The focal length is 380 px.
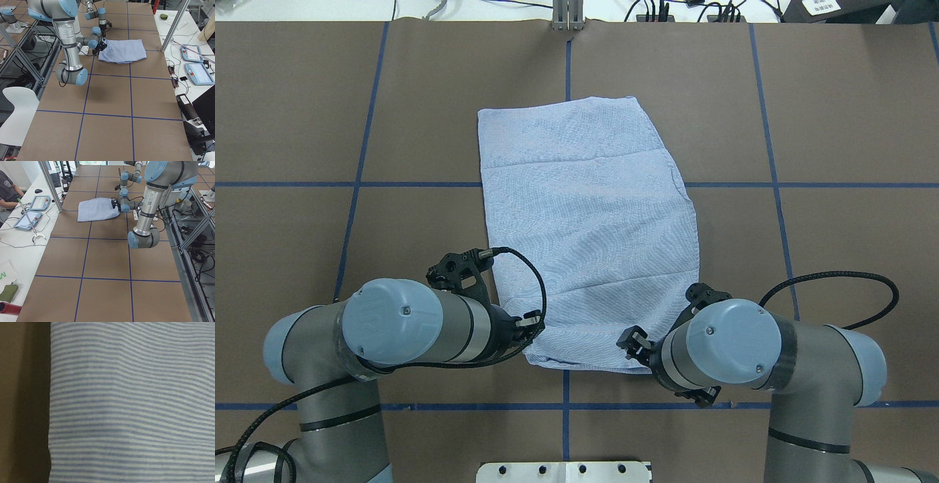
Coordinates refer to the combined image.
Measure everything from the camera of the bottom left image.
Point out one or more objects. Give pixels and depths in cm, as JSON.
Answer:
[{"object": "cloth", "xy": [211, 413], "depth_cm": 20.5}]

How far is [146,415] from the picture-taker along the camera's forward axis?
186 millimetres

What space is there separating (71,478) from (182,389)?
0.238 ft

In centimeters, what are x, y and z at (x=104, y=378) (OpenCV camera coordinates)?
(-0.1, -1.2, 18.1)

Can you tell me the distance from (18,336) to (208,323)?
103 mm

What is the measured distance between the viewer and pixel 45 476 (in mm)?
196

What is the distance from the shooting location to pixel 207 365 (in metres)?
0.204

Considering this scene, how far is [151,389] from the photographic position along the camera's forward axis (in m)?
0.190

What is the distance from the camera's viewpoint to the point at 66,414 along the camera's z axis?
0.181 meters

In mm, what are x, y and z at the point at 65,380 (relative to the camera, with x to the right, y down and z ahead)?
(-20, -10, 181)

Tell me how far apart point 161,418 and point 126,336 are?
4.5cm

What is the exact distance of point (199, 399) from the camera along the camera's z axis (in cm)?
20.1

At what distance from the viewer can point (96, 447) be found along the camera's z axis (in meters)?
0.179

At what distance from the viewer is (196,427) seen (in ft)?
0.656

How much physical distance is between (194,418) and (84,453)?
0.205 feet
